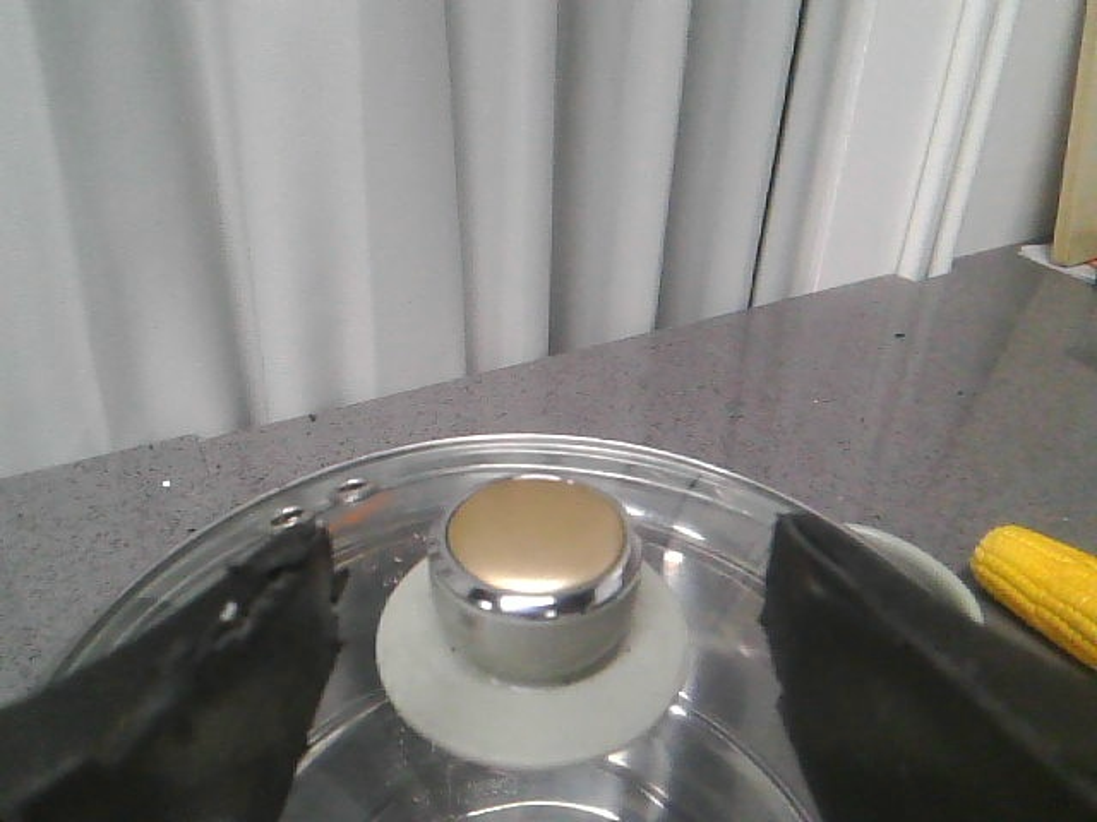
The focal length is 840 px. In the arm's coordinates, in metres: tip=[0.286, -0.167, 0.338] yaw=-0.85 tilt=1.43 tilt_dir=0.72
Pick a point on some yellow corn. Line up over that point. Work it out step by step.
Yellow corn: pixel (1041, 577)
Going straight down, the gripper lands: below the image
Error right in the image ~ 0.252 m
Error up in the image ~ 0.228 m
Image right, in the arm's axes = (cos(yaw), sin(yaw)) = (cos(-0.85), sin(-0.85)) = (0.660, -0.751)
Image up, in the arm's axes = (-sin(yaw), cos(yaw)) = (0.751, 0.660)
Move = error right * image right + error up * image up = 0.252 * (0.660, -0.751) + 0.228 * (0.751, 0.660) = (0.338, -0.039) m
Goal = tip + move = (0.286, -0.167) + (0.338, -0.039) = (0.624, -0.206) m
Distance to move = sqrt(0.338**2 + (-0.039)**2) = 0.340 m
Lined up before the move (within 0.02 m)? 0.340 >= 0.02, so no
